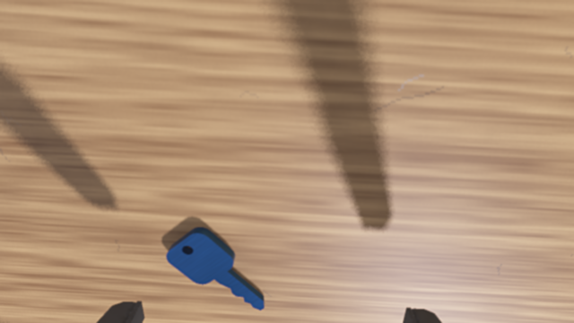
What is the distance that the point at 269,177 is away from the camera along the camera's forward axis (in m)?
0.099

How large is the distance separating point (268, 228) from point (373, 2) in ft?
0.240

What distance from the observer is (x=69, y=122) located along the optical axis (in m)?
0.093

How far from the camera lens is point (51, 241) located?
0.113 m

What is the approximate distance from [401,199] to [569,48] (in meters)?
0.057

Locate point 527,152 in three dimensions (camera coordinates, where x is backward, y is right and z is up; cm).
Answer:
(-9.3, 7.0, 0.3)

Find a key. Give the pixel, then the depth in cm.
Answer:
(211,264), 11.1 cm

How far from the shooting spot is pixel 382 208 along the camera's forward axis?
0.103 metres

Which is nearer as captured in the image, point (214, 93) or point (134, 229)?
point (214, 93)

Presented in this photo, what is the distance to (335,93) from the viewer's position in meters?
0.087

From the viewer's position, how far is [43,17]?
8.1 cm

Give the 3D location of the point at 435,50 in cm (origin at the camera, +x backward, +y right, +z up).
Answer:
(-8.1, 3.8, 2.8)

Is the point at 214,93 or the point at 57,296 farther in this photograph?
the point at 57,296

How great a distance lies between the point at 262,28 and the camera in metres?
0.080

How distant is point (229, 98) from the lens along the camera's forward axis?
8.8cm

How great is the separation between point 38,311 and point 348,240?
128 millimetres

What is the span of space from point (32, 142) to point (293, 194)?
80 millimetres
